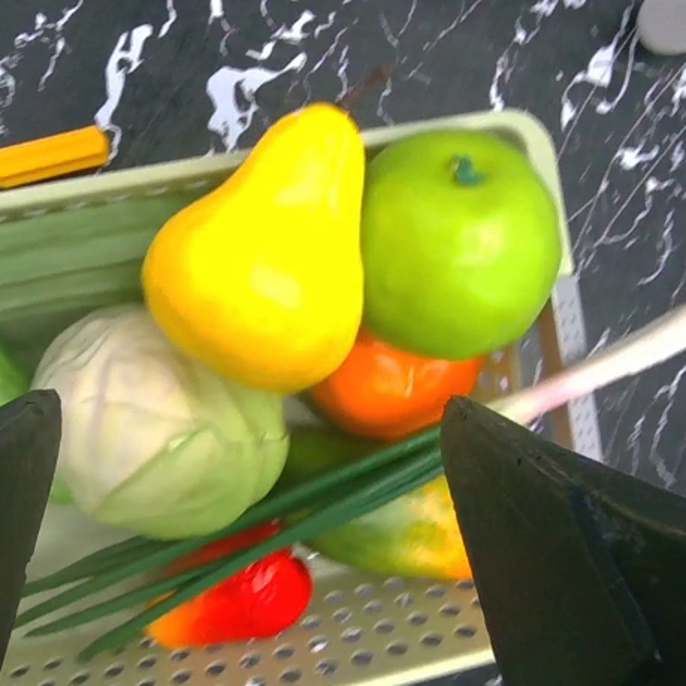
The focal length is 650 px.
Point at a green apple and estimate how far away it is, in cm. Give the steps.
Pixel: (461, 215)
Endpoints: (461, 130), (461, 357)
Size in the image = 357 − 130 = 227 px
Actual size ≈ 7.7 cm
Distance from the camera = focal length × actual size ÷ size in the image = 650 × 7.7 ÷ 227 = 22.0 cm
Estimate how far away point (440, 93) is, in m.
0.316
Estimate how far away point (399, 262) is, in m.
0.208
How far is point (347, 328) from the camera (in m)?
0.197
